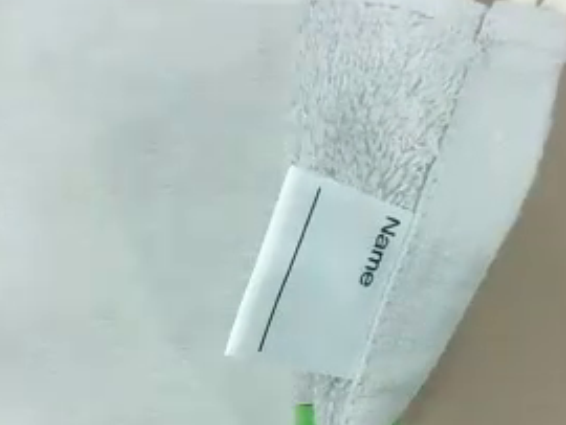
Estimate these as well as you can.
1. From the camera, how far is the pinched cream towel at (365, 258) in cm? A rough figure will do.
13 cm
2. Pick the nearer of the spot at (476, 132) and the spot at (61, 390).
the spot at (476, 132)
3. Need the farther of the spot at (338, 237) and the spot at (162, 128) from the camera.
the spot at (162, 128)
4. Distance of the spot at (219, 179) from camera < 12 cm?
no
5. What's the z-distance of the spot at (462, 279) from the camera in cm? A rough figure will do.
13 cm
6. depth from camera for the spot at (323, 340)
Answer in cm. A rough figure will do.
13 cm
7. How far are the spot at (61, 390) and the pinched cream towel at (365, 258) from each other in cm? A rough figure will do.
20 cm
